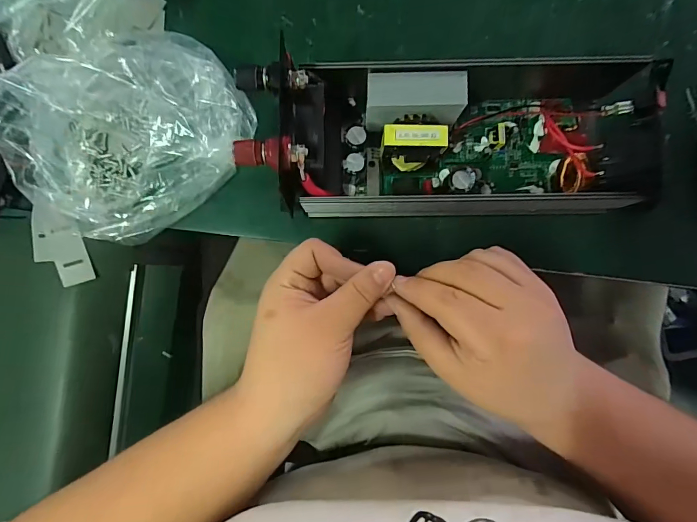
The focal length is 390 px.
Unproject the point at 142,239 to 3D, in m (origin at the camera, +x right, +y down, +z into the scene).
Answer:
(-0.173, -0.018, 0.324)

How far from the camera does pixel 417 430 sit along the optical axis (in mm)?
301

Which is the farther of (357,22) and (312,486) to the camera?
(357,22)

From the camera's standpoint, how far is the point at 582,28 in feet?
1.08

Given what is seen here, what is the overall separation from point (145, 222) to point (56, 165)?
0.08 meters

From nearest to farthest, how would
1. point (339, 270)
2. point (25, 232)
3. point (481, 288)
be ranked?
point (481, 288) → point (339, 270) → point (25, 232)

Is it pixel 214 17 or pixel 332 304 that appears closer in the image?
pixel 332 304

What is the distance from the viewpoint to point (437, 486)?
9.90 inches

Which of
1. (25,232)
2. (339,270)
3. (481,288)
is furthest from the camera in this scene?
(25,232)

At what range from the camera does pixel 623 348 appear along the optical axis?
414 millimetres

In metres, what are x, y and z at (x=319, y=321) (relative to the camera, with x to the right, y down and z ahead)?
(-0.018, 0.037, 0.234)

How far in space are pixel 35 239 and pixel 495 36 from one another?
418mm

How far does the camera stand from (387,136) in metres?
0.27

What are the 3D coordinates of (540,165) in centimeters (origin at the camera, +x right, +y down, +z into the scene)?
(15.6, -7.8, 31.3)

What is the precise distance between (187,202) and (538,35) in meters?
0.33

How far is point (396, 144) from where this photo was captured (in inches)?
10.61

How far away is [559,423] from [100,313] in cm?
35.7

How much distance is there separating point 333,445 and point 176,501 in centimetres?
12.5

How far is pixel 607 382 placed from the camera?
0.24 meters

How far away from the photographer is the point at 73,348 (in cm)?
33.1

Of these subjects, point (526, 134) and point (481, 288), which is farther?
point (526, 134)

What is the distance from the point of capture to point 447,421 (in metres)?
0.30

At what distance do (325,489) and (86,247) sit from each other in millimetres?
266
